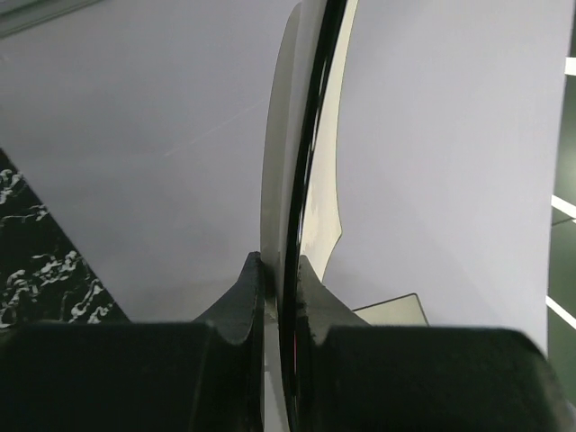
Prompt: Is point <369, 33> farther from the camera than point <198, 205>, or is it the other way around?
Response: Point <198, 205>, by depth.

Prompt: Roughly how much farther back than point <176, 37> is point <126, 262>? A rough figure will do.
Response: 0.16 m.

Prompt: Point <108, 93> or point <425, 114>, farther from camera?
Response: The more distant is point <425, 114>.

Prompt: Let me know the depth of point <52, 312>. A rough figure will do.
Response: Roughly 0.53 m from the viewpoint.

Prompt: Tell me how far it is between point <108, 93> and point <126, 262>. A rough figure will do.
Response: Around 0.31 m, point to point.

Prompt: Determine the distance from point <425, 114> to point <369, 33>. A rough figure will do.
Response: About 0.17 m.

